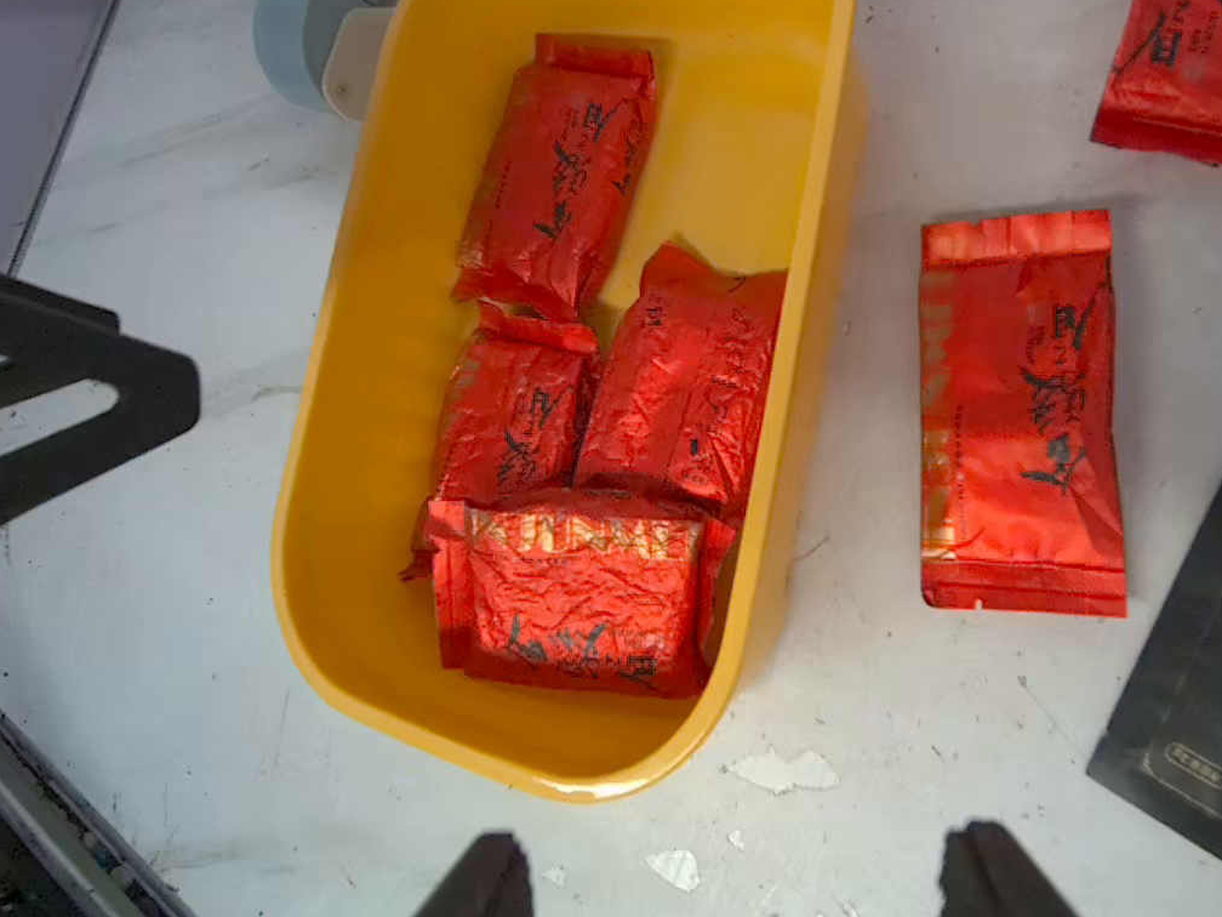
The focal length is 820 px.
Input: Before the grasp: does the red foil sachet located at <1025, 517> fit within a 3 inches grip aperture?
Output: Yes.
Input: Need the red foil sachet located at <1025, 517>'s length.
Output: Roughly 4 inches.
Input: How much does the crinkled red tea bag located at <580, 112> measure along its longest side?
Output: Roughly 4 inches.
Input: distance the red foil sachet located at <1025, 517> and the crinkled red tea bag located at <580, 112>
Output: Roughly 8 inches.
